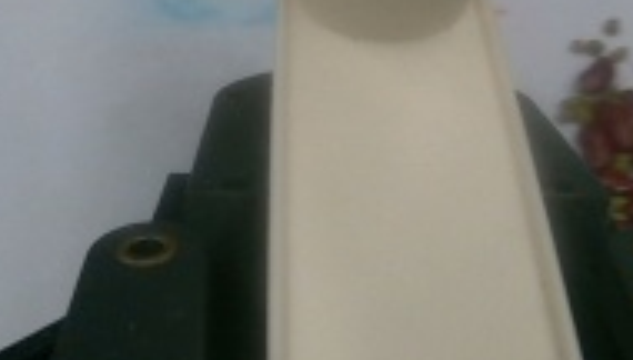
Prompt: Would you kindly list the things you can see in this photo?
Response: Long strip, dark gripper parts, metal ring, pale surface, reddish pattern.

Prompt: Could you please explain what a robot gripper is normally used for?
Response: It is normally used for grasping and moving objects.

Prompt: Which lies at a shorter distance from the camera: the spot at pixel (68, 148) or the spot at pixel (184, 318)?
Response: the spot at pixel (184, 318)

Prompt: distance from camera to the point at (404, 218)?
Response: 8.0 centimeters

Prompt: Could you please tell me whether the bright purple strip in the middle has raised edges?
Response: Yes, but it's cream, not purple.

